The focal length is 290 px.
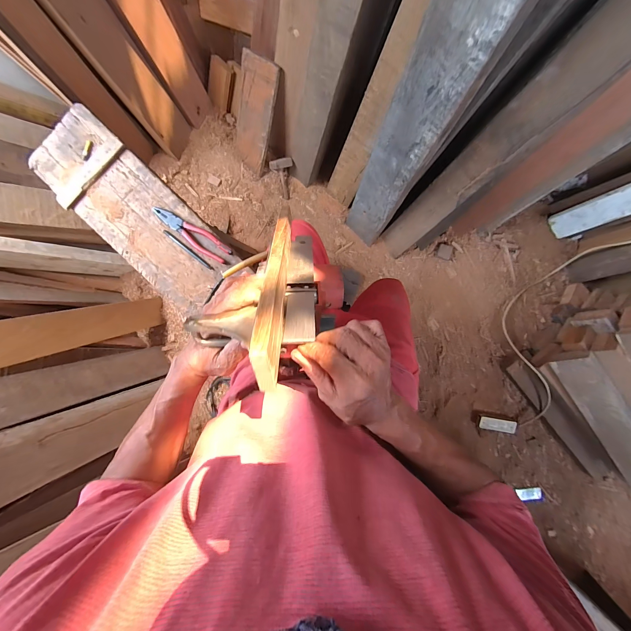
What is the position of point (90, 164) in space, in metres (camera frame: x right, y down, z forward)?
(-0.505, -0.338, 0.639)

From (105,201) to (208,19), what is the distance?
0.943 meters

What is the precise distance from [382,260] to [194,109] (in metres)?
0.948

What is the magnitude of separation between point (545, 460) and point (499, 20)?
5.356 ft

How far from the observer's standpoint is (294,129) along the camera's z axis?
3.321 feet

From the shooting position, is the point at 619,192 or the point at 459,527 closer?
the point at 459,527

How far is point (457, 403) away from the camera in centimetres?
130.4

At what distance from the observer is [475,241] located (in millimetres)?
1235

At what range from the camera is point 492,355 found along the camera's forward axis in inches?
49.62

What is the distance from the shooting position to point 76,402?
2.321 feet

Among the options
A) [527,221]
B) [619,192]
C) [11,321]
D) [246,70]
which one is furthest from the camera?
[527,221]

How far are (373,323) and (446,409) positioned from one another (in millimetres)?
1177

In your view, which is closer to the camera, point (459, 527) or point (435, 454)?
point (459, 527)

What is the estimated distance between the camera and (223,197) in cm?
119.2

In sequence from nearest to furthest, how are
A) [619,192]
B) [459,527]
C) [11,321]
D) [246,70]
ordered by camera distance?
[459,527]
[11,321]
[246,70]
[619,192]

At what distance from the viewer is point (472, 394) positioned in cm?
129.8

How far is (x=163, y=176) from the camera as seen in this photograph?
1.133 metres

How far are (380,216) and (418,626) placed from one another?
1.029m

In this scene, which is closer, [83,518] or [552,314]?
[83,518]

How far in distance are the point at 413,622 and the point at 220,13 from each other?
5.270 ft

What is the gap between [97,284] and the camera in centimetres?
99.7

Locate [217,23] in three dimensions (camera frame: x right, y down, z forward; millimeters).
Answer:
(-363, -1083, 1071)

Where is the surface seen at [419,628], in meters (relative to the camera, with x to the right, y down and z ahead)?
(0.062, 0.187, 0.170)
